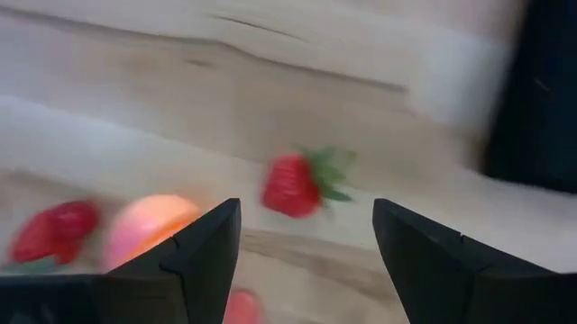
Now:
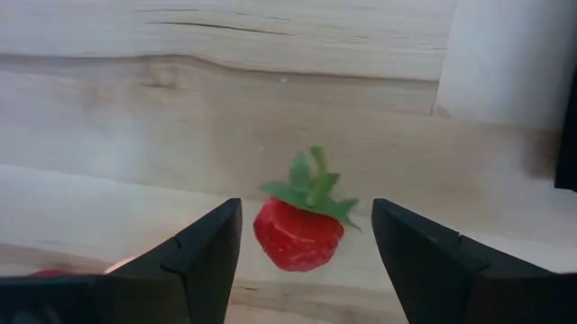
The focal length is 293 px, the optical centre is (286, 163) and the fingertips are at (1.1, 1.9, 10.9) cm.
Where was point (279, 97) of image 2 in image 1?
[293, 85]
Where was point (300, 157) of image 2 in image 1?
[303, 134]
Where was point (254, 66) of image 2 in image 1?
[278, 59]
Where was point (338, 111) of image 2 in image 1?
[336, 102]
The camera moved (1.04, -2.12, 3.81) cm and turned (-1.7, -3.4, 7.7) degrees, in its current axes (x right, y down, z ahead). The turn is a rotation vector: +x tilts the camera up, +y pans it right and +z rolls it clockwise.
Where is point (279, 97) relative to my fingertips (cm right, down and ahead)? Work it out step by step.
Same point in image 1: (293, 85)
Lens distortion: small
Corrected for the turn = (293, 85) rotated by (1.7, 3.4, -7.7) degrees = (299, 74)
Parallax in y = 74 - 97 = -23 px
Pixels from centre = 74 - 163 = -89 px
Depth = (focal length × move down - pixels from centre × move ahead) / parallax = (293 × (-2.12) - (-89) × 3.81) / (-23) = (-621.16 - (-339.09)) / (-23) = -282.07 / (-23) = 12.3 cm
Right of the camera = (x - centre x) × depth / focal length = (279 - 286) × 12.3 / 293 = -0.3 cm
Down from the camera = (y - centre y) × depth / focal length = (97 - 163) × 12.3 / 293 = -2.8 cm
From the fingertips = (right, down, depth) - fingertips = (-0.3, -2.8, 12.3) - (1.1, 1.9, 10.9) = (-1.4, -4.7, 1.4) cm
If I closed now, would that point be between the fingertips? no
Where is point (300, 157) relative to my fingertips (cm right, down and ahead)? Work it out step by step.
Same point in image 1: (303, 134)
Lens distortion: small
Corrected for the turn = (303, 134) rotated by (1.7, 3.4, -7.7) degrees = (316, 122)
Parallax in y = 122 - 157 = -35 px
Pixels from centre = 122 - 163 = -41 px
Depth = (focal length × move down - pixels from centre × move ahead) / parallax = (293 × (-2.12) - (-41) × 3.81) / (-35) = (-621.16 - (-156.21)) / (-35) = -464.95 / (-35) = 13.3 cm
Right of the camera = (x - centre x) × depth / focal length = (300 - 286) × 13.3 / 293 = 0.6 cm
Down from the camera = (y - centre y) × depth / focal length = (157 - 163) × 13.3 / 293 = -0.3 cm
From the fingertips = (right, down, depth) - fingertips = (0.6, -0.3, 13.3) - (1.1, 1.9, 10.9) = (-0.5, -2.2, 2.4) cm
If I closed now, would that point be between the fingertips? no
